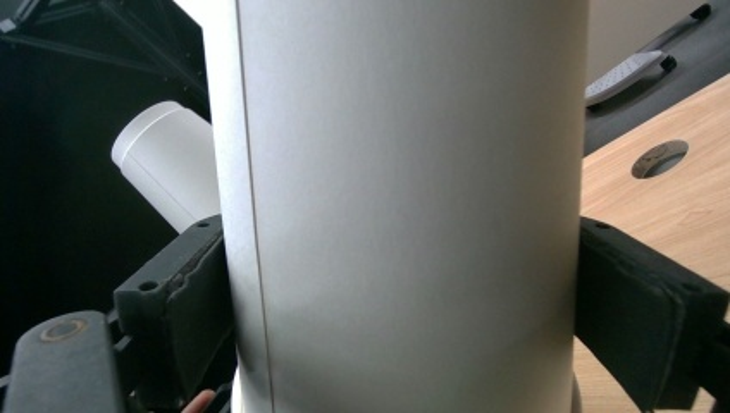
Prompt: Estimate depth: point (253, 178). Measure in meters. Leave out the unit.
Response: 0.065

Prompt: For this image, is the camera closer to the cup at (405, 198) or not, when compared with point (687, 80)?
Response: yes

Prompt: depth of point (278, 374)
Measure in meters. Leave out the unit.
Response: 0.071

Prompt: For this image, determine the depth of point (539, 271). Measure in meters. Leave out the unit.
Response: 0.067

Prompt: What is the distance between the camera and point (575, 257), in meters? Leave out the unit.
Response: 0.075

